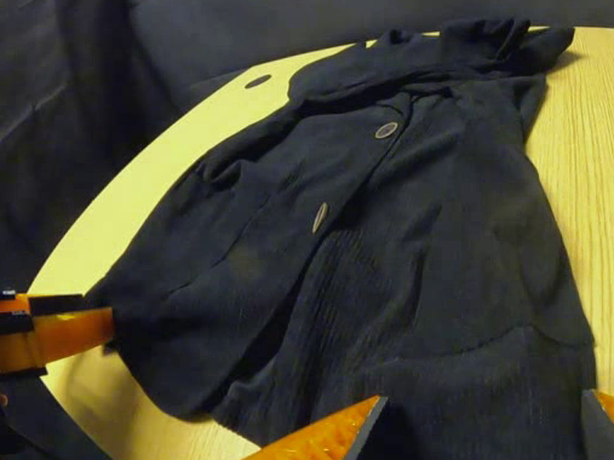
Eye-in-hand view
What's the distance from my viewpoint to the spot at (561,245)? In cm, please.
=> It's roughly 17.0 cm from the lens.
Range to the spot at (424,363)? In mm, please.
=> About 159 mm.
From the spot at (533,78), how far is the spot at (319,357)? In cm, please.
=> It comes to 32.1 cm.
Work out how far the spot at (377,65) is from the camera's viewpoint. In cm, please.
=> I'd estimate 40.2 cm.
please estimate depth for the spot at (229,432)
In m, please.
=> Around 0.186 m.
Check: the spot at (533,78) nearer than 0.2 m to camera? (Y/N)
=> N
